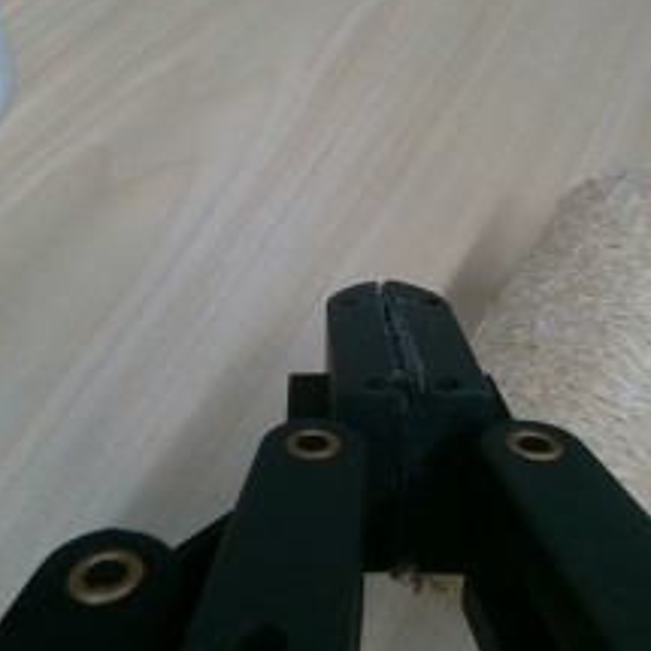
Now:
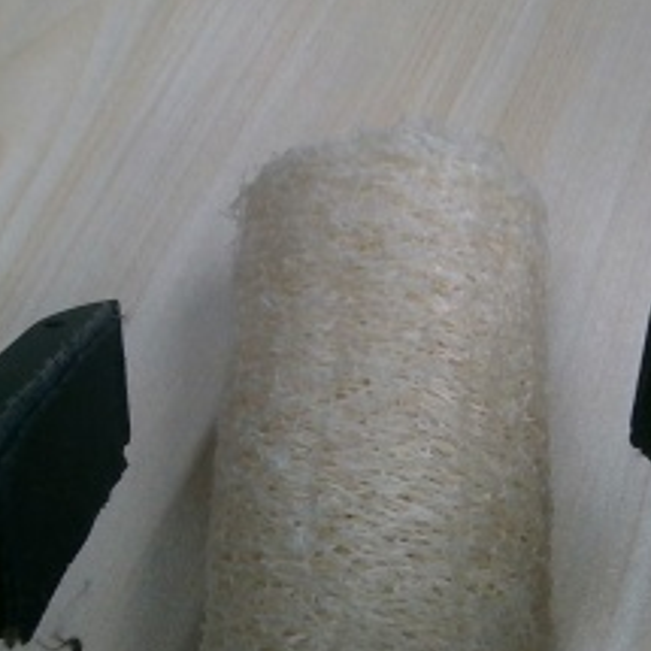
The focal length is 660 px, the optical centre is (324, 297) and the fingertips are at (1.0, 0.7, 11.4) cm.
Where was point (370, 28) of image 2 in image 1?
[501, 115]
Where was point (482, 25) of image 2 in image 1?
[589, 125]
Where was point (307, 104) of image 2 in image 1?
[453, 165]
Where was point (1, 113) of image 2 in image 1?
[196, 141]
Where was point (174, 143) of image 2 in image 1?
[344, 181]
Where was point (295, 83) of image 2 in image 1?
[442, 148]
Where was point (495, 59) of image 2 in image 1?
[601, 150]
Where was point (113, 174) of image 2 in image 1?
[293, 198]
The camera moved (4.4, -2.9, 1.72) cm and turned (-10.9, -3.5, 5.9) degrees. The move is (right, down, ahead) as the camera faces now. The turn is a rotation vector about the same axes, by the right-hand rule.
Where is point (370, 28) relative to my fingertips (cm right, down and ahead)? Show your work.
In image 1: (501, 115)
Lens distortion: small
With the camera's turn undone = (501, 115) rotated by (10.9, 3.5, -5.9) degrees = (532, -56)
Shift in x = 532 - 370 = 162 px
Pixels from centre = 532 - 324 = 208 px
Depth = (focal length * move right - pixels from centre * move ahead) / shift = (660 * 4.4 - 208 * 1.72) / 162 = (2904 - 357.76) / 162 = 2546.24 / 162 = 15.7 cm
Right of the camera = (x - centre x) * depth / focal length = (370 - 324) * 15.7 / 660 = 1.1 cm
Down from the camera = (y - centre y) * depth / focal length = (28 - 297) * 15.7 / 660 = -6.4 cm
Offset = (right, down, depth) - fingertips = (1.1, -6.4, 15.7) - (1.0, 0.7, 11.4) = (0.1, -7.1, 4.3) cm
Between the fingers? no
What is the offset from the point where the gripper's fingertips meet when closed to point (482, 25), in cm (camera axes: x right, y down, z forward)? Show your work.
In image 1: (589, 125)
Lens distortion: small
With the camera's turn undone = (589, 125) rotated by (10.9, 3.5, -5.9) degrees = (632, -57)
Shift in x = 632 - 482 = 150 px
Pixels from centre = 632 - 324 = 308 px
Depth = (focal length * move right - pixels from centre * move ahead) / shift = (660 * 4.4 - 308 * 1.72) / 150 = (2904 - 529.76) / 150 = 2374.24 / 150 = 15.8 cm
Right of the camera = (x - centre x) * depth / focal length = (482 - 324) * 15.8 / 660 = 3.8 cm
Down from the camera = (y - centre y) * depth / focal length = (25 - 297) * 15.8 / 660 = -6.5 cm
Offset = (right, down, depth) - fingertips = (3.8, -6.5, 15.8) - (1.0, 0.7, 11.4) = (2.8, -7.2, 4.4) cm
Between the fingers? no
